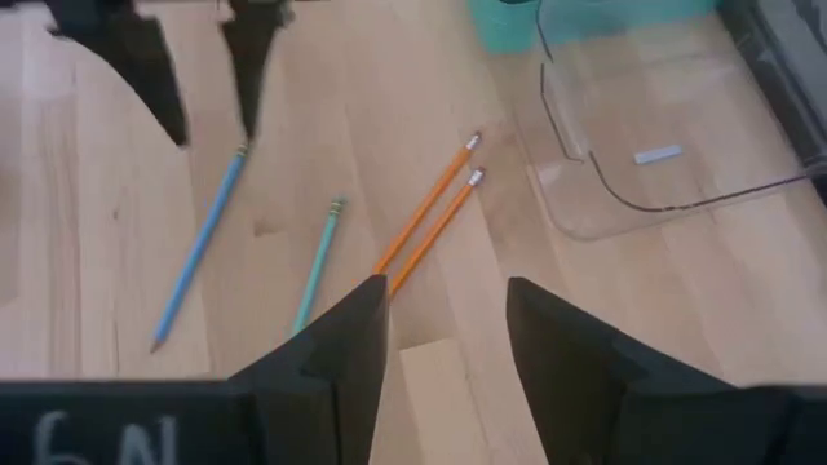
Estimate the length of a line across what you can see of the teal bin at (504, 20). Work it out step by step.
True size: about 5.5 cm
Edges: (476, 27), (535, 27)
Apparent size = 535 - 476 = 59 px
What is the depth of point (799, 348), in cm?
31.8
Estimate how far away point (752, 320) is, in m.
0.32
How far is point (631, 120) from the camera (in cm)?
37.6
